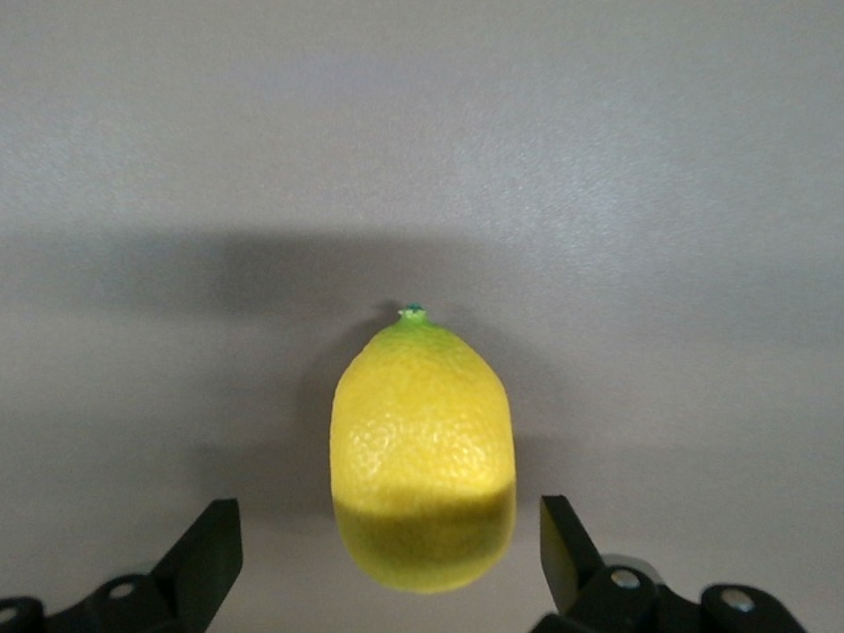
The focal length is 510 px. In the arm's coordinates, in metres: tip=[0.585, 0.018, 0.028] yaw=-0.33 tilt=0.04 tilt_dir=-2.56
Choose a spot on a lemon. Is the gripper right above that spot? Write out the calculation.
Lemon: at (423, 462)
Spot straight below the gripper: (391, 504)
Gap right in the picture ≈ 0.010 m
Gap up in the picture ≈ 0.026 m
Picture right, in the arm's axes = (cos(yaw), sin(yaw)) = (cos(-0.33), sin(-0.33)) = (0.946, -0.324)
Picture up, in the arm's axes = (-sin(yaw), cos(yaw)) = (0.324, 0.946)
Move = gap right × picture right + gap up × picture up = 0.010 × (0.946, -0.324) + 0.026 × (0.324, 0.946) = (0.018, 0.021) m
Goal = tip + move = (0.585, 0.018) + (0.018, 0.021) = (0.603, 0.039) m
Length of the move = √(0.018² + 0.021²) = 0.028 m
Lined up (within 0.02 m)? 0.028 ≥ 0.02, so no
